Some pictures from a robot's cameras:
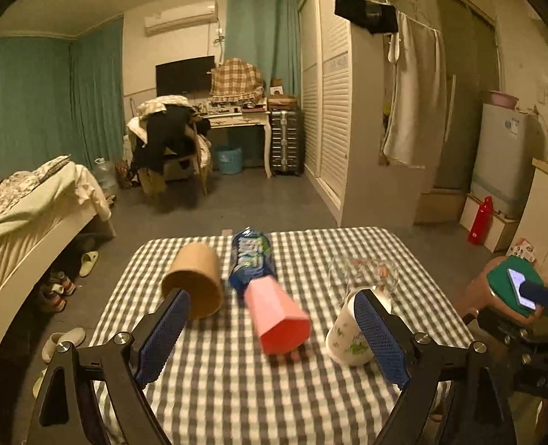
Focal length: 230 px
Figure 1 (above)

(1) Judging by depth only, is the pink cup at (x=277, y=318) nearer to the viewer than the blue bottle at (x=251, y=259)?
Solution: Yes.
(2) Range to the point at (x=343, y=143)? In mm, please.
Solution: 1386 millimetres.
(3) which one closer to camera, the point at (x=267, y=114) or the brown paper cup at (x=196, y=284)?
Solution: The brown paper cup at (x=196, y=284).
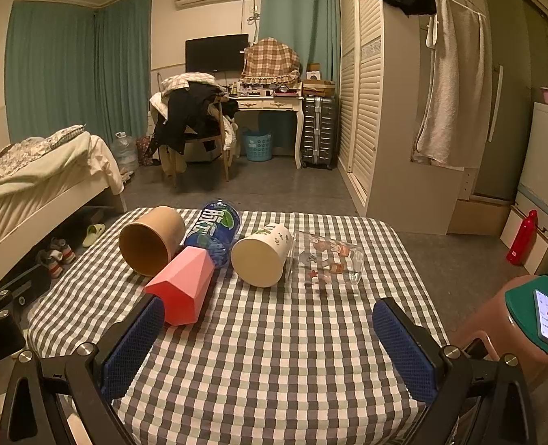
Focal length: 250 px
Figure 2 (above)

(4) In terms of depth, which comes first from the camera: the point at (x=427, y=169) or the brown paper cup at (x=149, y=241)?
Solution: The brown paper cup at (x=149, y=241).
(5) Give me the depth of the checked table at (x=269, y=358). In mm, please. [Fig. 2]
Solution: 234 millimetres.
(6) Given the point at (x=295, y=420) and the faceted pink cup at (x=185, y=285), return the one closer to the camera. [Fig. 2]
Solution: The point at (x=295, y=420).
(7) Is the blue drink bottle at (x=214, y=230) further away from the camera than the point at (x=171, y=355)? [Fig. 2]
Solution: Yes.
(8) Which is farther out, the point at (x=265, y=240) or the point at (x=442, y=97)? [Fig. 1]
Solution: The point at (x=442, y=97).
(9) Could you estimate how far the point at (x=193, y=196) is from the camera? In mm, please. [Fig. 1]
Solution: 2044 millimetres.
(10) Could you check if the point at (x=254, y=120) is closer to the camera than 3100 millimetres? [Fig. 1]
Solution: Yes.
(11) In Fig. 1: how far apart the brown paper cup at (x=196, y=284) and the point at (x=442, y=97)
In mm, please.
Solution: 1662 millimetres.
